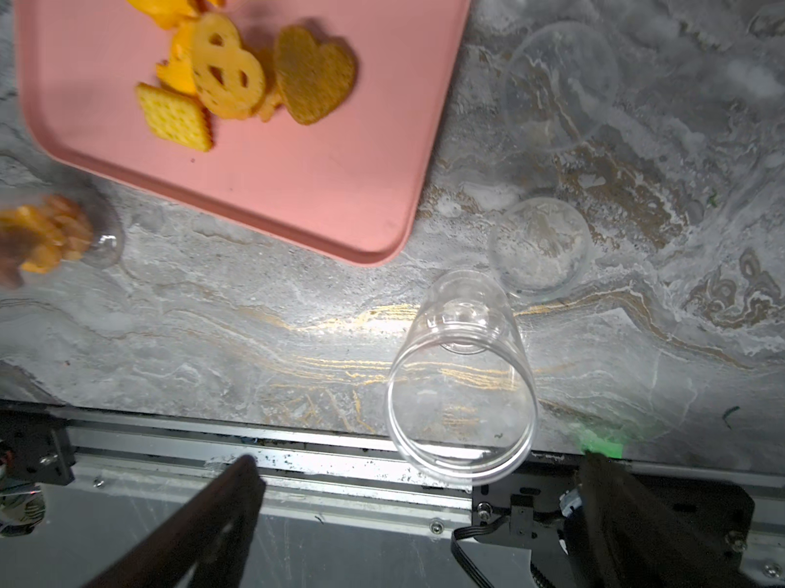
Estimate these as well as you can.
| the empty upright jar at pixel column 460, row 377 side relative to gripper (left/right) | Right. |
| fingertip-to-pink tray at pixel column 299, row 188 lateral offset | Left 9.3 centimetres. |
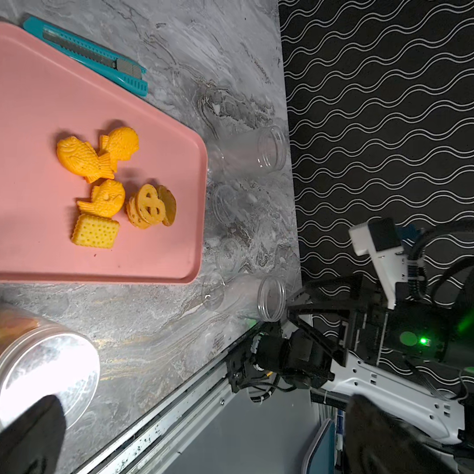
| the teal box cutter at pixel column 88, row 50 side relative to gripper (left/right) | Left. |
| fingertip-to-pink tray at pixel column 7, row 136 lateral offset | Left 18.3 centimetres. |
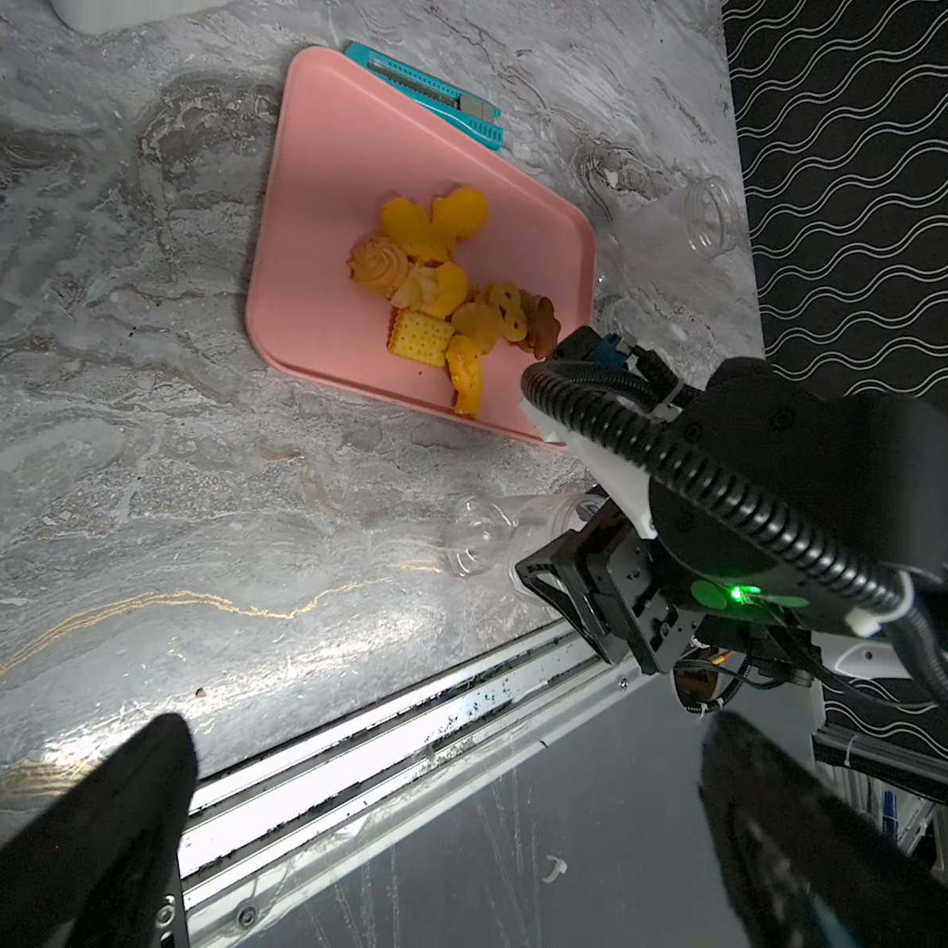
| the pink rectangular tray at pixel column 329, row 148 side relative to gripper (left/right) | Left. |
